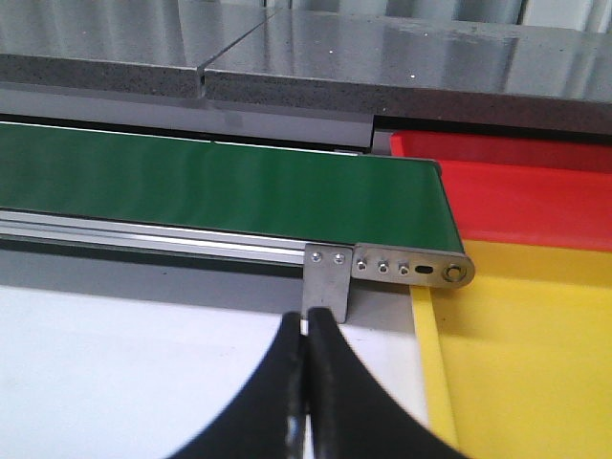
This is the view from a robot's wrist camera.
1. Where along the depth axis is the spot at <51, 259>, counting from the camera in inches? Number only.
16
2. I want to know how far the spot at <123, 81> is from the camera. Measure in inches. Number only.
24
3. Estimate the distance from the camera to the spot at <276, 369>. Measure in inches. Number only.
3
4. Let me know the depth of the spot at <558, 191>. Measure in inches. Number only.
22
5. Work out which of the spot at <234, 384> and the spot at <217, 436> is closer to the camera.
spot at <217, 436>
